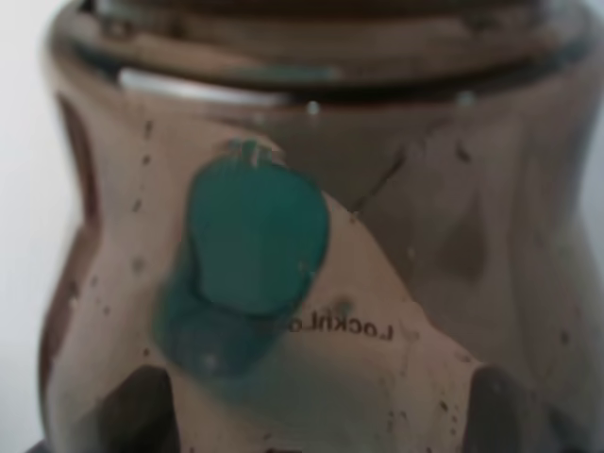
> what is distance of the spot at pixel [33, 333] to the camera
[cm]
Roughly 28.8 cm
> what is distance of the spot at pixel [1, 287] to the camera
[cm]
Roughly 29.4 cm
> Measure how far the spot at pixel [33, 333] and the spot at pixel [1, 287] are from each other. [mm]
Roughly 30 mm
